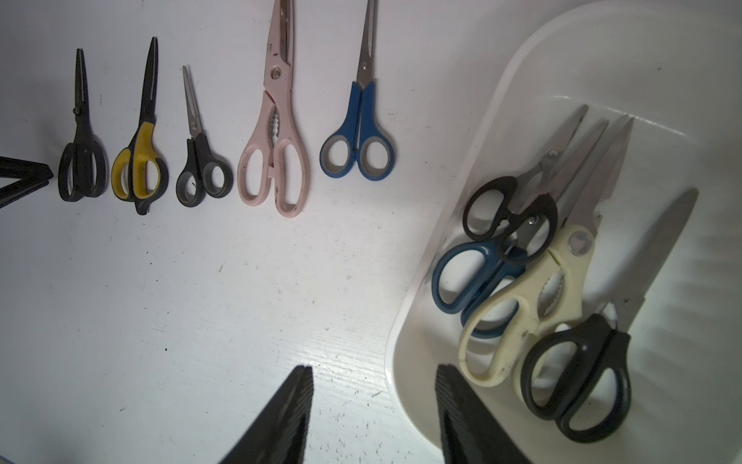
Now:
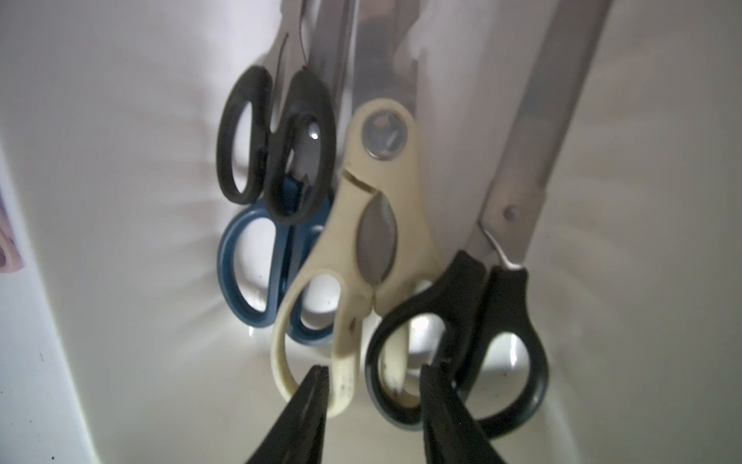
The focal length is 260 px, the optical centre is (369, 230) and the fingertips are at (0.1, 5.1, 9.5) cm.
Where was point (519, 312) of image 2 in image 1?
[622, 358]
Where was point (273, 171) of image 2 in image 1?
[507, 232]
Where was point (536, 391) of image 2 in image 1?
[623, 412]
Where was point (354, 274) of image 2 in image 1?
[535, 306]
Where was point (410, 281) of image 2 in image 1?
[563, 322]
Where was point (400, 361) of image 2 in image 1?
[538, 368]
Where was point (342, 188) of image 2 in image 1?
[547, 258]
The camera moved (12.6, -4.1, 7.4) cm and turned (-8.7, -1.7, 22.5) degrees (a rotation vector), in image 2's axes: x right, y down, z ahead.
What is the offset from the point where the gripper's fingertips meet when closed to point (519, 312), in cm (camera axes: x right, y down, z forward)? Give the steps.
Match in image 1: (622, 358)
Lens distortion: small
Without the rotation = (622, 358) rotated by (8.7, 1.7, -22.5) degrees = (651, 211)
Shift in x = 651 - 519 = 132 px
Pixels from centre = 651 - 369 = 282 px
Depth = (focal length * move right - pixels from centre * move ahead) / shift = (260 * 12.6 - 282 * 7.4) / 132 = (3276 - 2086.8) / 132 = 1189.2 / 132 = 9.0 cm
Right of the camera = (x - centre x) * depth / focal length = (519 - 369) * 9.0 / 260 = 5.2 cm
Down from the camera = (y - centre y) * depth / focal length = (312 - 230) * 9.0 / 260 = 2.8 cm
Offset = (right, down, depth) - fingertips = (5.2, 2.8, 9.0) - (0.1, 5.1, 9.5) = (5.1, -2.3, -0.5) cm
Between the fingers? no
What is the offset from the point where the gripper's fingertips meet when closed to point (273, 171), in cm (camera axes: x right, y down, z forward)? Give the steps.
Match in image 1: (507, 232)
Lens distortion: small
Without the rotation = (507, 232) rotated by (8.7, 1.7, -22.5) degrees = (503, 136)
Shift in x = 503 - 273 = 230 px
Pixels from centre = 503 - 369 = 134 px
Depth = (focal length * move right - pixels from centre * move ahead) / shift = (260 * 12.6 - 134 * 7.4) / 230 = (3276 - 991.6) / 230 = 2284.4 / 230 = 9.9 cm
Right of the camera ~ -3.7 cm
Down from the camera ~ -2.1 cm
Offset = (right, down, depth) - fingertips = (-3.7, -2.1, 9.9) - (0.1, 5.1, 9.5) = (-3.8, -7.2, 0.4) cm
Between the fingers? no
